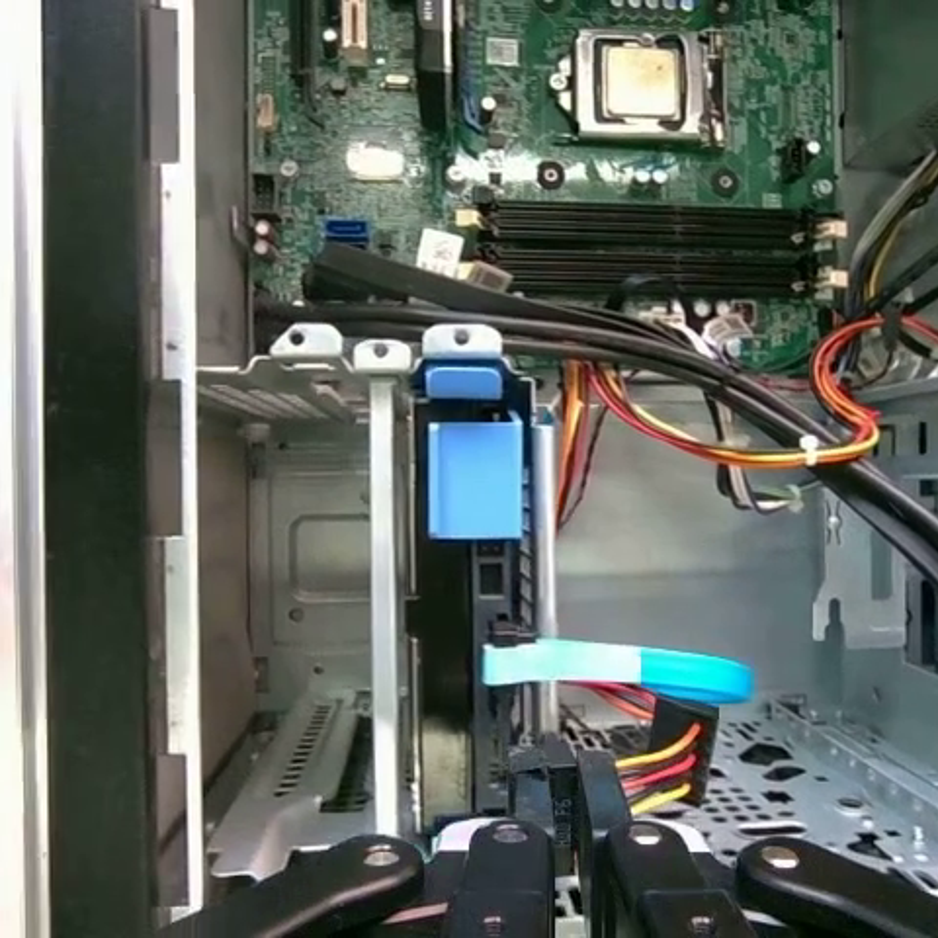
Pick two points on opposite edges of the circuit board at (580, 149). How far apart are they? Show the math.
Actual size ≈ 24.5 cm
Endpoints: (253, 149), (835, 149)
Apparent size = 835 − 253 = 582 px
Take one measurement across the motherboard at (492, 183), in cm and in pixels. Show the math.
Actual size ≈ 24.2 cm
Endpoints: (253, 183), (835, 183)
Apparent size = 835 − 253 = 582 px
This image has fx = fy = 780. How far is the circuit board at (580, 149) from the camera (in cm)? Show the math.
Depth = focal length × actual size ÷ apparent size = 780 × 24.5 ÷ 582 = 32.8 cm
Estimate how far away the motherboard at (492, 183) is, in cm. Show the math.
Depth = focal length × actual size ÷ apparent size = 780 × 24.2 ÷ 582 = 32.4 cm
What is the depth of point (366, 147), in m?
0.310
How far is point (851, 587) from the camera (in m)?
0.288
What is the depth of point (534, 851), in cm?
11.1
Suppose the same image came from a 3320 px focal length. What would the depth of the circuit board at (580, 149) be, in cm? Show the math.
Depth = focal length × actual size ÷ apparent size = 3320 × 24.5 ÷ 582 = 139.8 cm
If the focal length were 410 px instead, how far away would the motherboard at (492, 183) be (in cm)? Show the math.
Depth = focal length × actual size ÷ apparent size = 410 × 24.2 ÷ 582 = 17.0 cm
